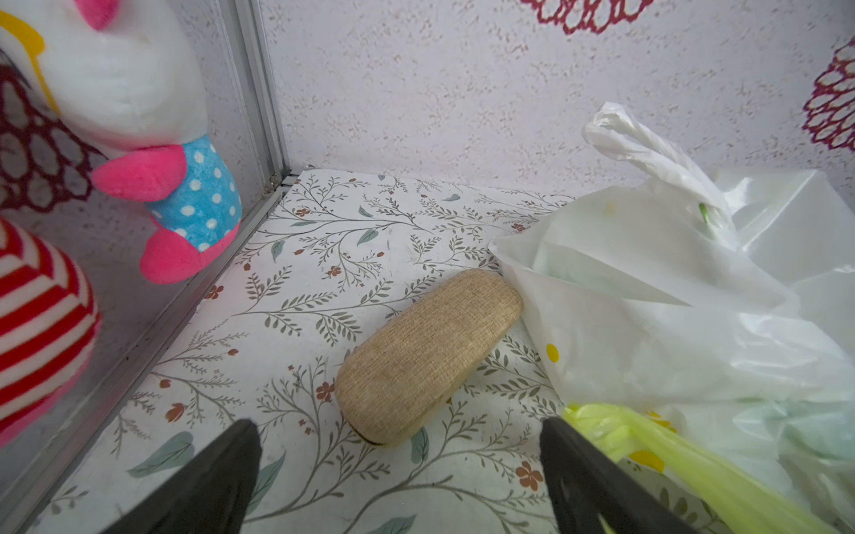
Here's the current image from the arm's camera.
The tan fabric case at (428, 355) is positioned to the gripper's right.
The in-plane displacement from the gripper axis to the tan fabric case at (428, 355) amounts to 0.013 m right and 0.041 m down.
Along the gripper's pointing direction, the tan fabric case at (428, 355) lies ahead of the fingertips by 0.076 m.
